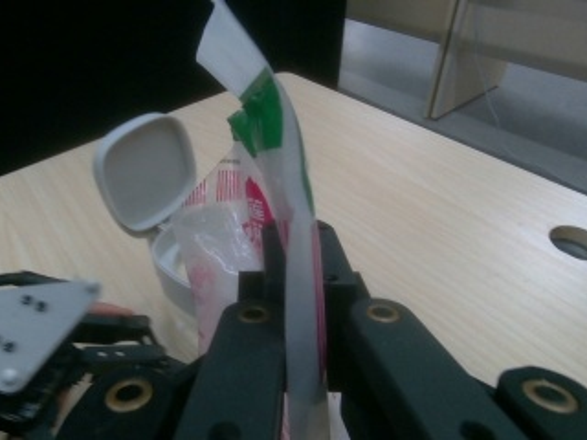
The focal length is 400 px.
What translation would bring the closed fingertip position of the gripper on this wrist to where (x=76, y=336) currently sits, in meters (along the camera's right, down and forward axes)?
(-0.123, 0.060, 0.104)

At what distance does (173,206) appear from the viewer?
0.30 m

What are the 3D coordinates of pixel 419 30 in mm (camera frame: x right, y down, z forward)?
(516, -787, 1699)

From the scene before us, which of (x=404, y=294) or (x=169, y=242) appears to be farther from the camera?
(x=404, y=294)

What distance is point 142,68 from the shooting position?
1.07 m

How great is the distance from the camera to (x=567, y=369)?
32.2 centimetres

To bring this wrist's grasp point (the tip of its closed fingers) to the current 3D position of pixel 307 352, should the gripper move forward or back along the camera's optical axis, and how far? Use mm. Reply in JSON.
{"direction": "back", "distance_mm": 40}

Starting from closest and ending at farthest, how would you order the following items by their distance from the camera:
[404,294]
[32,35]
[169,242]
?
[169,242], [404,294], [32,35]

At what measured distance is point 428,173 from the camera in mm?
507

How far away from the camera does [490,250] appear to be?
0.41 m

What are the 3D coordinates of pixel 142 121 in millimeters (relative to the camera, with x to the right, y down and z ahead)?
(-98, -63, 249)

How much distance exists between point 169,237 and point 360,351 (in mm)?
235

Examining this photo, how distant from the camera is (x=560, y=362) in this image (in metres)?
0.33

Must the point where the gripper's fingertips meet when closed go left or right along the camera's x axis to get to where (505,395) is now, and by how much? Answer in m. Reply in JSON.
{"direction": "right", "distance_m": 0.032}

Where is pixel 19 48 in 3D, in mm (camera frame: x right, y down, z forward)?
(-648, -407, 880)

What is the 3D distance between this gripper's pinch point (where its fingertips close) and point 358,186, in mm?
387

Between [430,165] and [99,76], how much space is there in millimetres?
903

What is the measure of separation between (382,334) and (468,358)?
0.982 ft

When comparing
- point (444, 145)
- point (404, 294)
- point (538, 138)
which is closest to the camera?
point (404, 294)

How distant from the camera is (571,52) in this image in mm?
1392

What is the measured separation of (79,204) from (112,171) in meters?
0.26

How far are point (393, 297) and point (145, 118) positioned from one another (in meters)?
0.26

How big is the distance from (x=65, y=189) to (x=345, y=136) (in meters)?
0.38

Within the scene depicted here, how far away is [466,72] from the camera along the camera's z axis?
1.79 meters

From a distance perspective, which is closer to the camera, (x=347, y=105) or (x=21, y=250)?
(x=21, y=250)

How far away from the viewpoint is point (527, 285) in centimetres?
38.1
